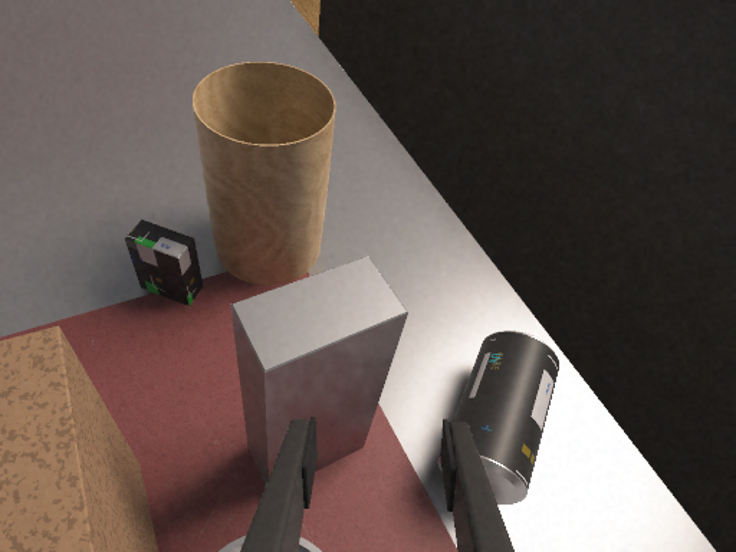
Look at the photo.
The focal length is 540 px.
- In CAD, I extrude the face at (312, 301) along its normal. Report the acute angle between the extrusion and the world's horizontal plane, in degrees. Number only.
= 90
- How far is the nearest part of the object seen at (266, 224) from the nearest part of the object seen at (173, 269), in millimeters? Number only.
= 27
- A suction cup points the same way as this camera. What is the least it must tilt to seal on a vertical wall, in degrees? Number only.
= 51
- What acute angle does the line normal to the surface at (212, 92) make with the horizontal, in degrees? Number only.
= 0
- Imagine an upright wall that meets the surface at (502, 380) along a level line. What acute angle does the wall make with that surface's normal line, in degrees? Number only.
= 22
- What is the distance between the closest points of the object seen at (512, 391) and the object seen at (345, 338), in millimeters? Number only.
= 55
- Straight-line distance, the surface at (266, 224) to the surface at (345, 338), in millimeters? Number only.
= 208
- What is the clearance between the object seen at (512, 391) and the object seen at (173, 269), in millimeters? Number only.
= 249
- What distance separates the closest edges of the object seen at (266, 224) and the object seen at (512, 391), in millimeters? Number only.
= 176
